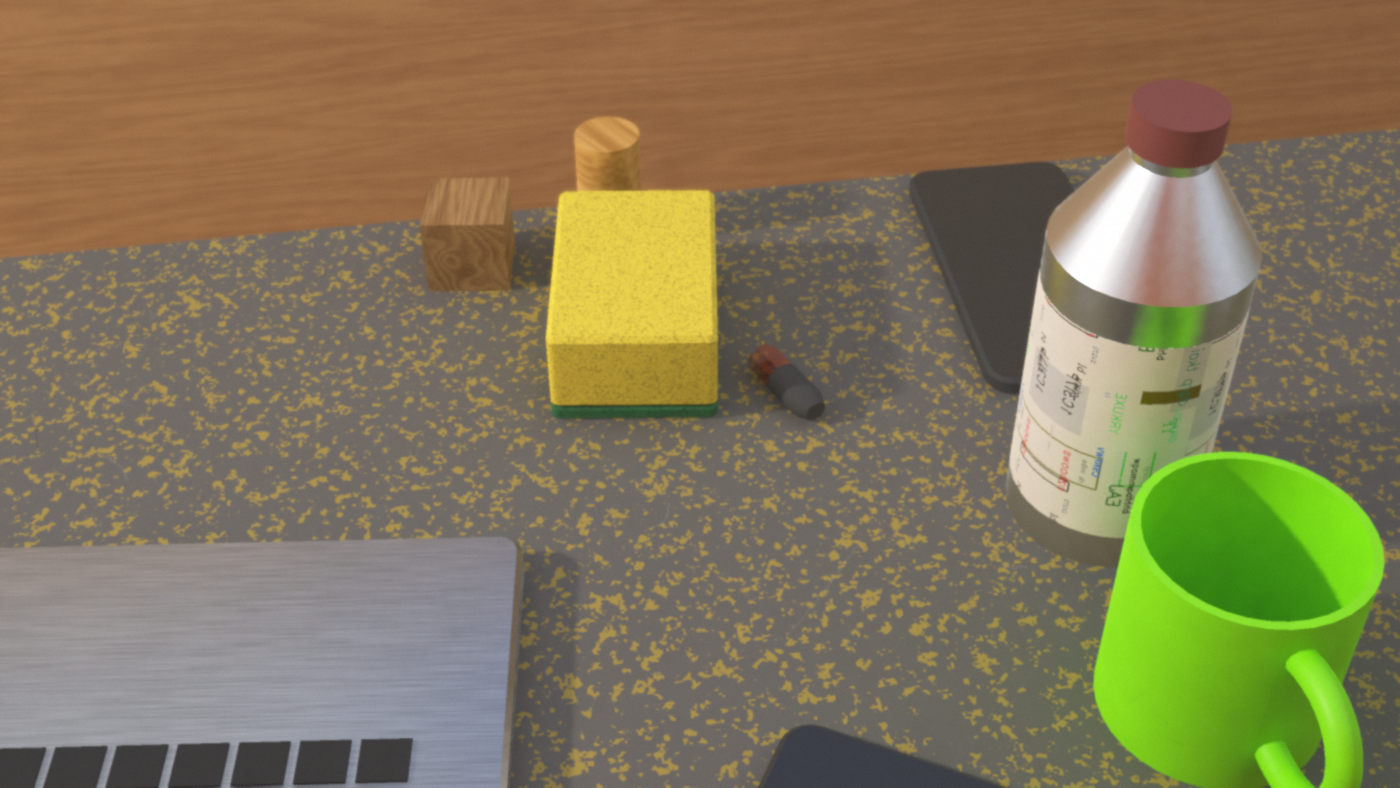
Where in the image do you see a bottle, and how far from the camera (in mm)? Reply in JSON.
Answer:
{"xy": [1132, 325], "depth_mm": 539}

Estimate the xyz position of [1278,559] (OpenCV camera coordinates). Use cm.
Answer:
(18.8, 5.4, 55.9)

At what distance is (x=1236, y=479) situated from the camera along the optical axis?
546 mm

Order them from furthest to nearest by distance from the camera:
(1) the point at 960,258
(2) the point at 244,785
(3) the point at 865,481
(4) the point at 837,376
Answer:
1. (1) the point at 960,258
2. (4) the point at 837,376
3. (3) the point at 865,481
4. (2) the point at 244,785

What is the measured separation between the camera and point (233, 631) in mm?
572

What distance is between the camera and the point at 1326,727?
480 millimetres

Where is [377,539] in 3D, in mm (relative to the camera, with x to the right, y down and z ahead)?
(-114, 51, 606)

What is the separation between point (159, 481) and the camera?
0.643 metres

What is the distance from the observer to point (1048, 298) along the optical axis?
1.843 ft

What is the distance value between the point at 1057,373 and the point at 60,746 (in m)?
0.341

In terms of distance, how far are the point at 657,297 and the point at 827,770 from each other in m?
0.207

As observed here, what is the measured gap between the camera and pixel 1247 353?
69.7 centimetres

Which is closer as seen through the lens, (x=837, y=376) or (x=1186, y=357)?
(x=1186, y=357)

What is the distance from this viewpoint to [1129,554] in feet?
1.703

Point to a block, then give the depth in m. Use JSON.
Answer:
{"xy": [468, 234], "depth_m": 0.711}

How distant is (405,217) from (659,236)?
524 mm

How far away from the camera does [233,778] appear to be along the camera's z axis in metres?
0.526

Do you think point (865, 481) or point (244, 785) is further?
point (865, 481)

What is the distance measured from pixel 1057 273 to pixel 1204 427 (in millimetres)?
77
